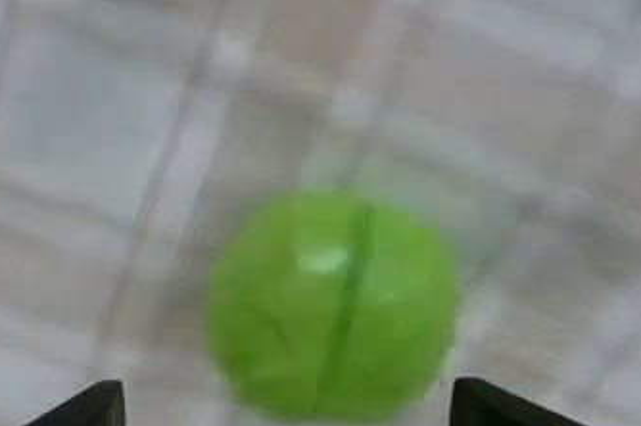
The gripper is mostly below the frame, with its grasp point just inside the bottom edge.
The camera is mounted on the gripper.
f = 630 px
The left/right gap between the gripper fingers and the white checked cloth seen at (91, 164) measures 4 cm to the left.
Measured along the approach axis, the fingertips are short of the white checked cloth seen at (91, 164) by 4 cm.
Seen from the wrist camera, the white checked cloth seen at (91, 164) sits off the gripper axis vertically, at 4 cm up.
